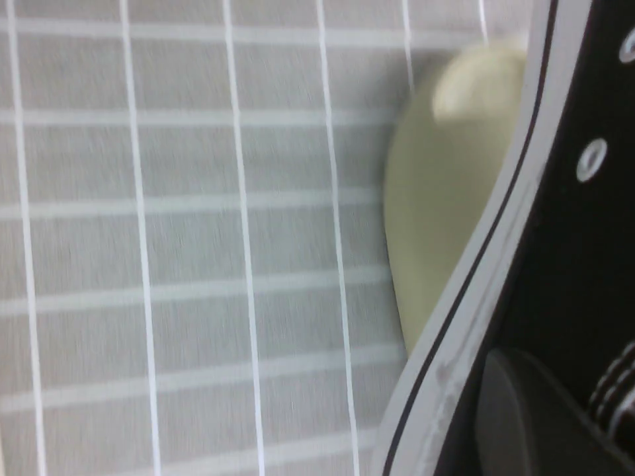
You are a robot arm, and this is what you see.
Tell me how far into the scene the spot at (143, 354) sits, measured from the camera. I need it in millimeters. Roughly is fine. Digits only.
269
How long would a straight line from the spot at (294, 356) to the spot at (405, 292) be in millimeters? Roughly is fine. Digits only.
63
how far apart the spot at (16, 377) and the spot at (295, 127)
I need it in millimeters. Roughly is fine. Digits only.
171
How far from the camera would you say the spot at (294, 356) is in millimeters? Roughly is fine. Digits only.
293
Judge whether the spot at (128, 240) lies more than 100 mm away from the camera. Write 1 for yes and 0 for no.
1
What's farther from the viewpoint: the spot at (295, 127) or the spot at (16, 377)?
spot at (295, 127)
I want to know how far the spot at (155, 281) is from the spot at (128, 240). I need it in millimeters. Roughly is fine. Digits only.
22
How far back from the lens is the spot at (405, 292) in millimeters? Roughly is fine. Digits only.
297
